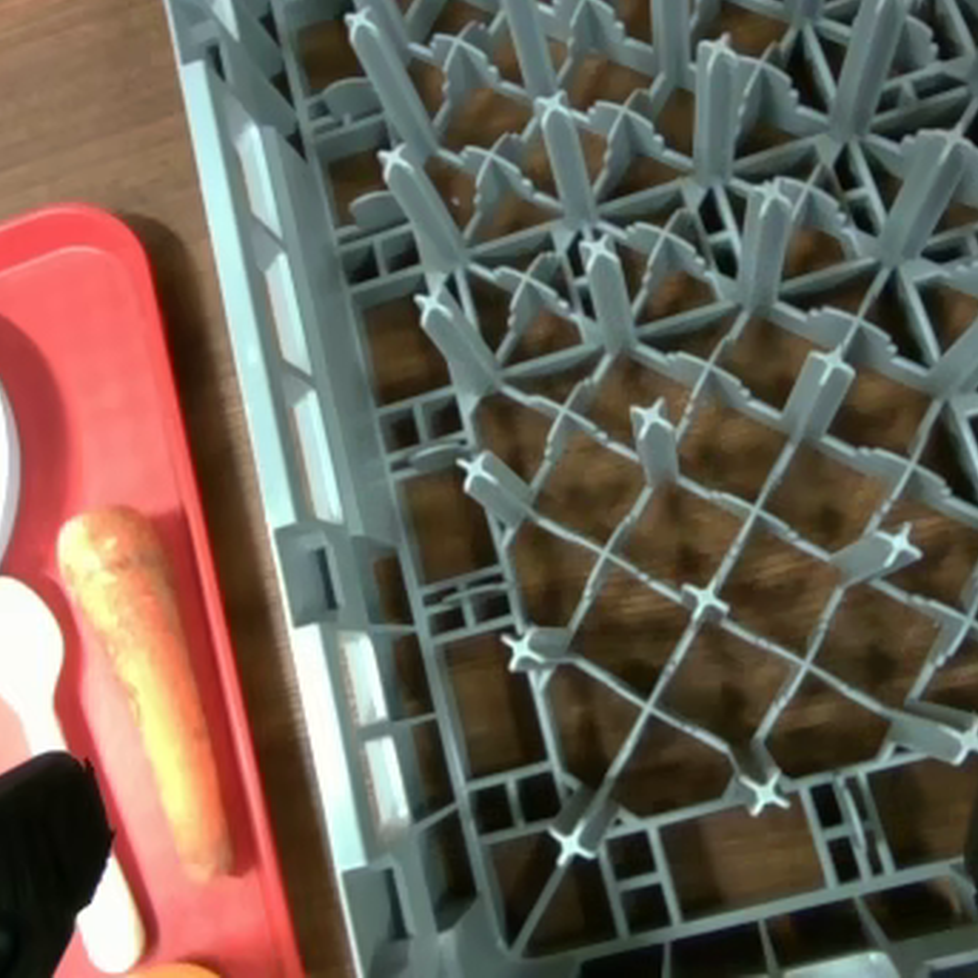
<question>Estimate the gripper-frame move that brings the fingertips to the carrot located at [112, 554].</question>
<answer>It's 156 mm left, 102 mm down and 224 mm forward.</answer>
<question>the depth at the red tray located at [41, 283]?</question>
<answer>It's roughly 411 mm from the lens.</answer>
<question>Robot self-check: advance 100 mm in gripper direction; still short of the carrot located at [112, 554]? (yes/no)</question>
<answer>yes</answer>
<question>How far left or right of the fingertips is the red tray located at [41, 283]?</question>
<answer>Roughly 220 mm left.</answer>
